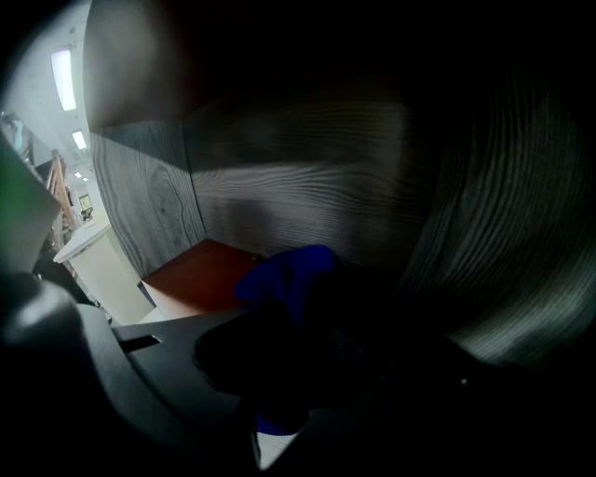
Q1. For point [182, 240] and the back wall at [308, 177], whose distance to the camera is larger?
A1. point [182, 240]

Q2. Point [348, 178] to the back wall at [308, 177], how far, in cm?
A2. 3.5 cm

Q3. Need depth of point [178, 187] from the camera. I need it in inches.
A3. 6.6 in

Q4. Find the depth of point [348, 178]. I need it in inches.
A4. 4.2 in

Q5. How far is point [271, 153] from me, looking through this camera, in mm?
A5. 122 mm

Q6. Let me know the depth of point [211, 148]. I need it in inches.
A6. 5.7 in

